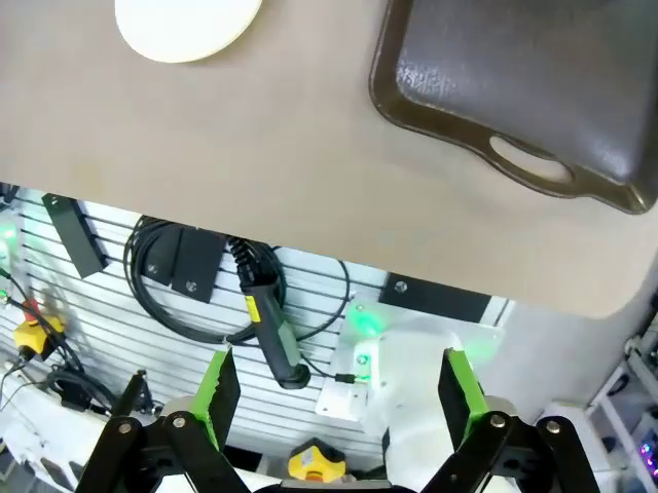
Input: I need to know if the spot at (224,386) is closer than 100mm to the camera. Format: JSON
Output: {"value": false}
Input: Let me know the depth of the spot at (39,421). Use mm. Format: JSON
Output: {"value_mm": 644}
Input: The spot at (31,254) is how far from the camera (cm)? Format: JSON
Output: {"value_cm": 51.2}
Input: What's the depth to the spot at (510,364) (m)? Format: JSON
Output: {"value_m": 1.502}
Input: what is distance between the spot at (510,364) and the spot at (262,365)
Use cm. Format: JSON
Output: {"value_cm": 133.4}
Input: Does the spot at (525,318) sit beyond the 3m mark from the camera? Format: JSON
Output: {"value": false}
